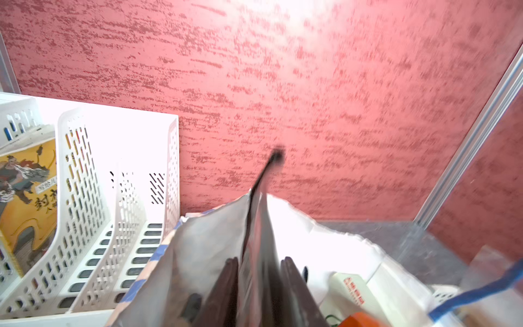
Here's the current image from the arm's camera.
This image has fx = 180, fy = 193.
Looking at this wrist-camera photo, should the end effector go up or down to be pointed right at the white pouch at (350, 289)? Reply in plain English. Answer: Down, in the image.
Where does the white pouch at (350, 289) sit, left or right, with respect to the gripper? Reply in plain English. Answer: Confirmed: right.
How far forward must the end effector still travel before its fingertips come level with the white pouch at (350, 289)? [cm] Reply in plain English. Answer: About 3.7 centimetres.
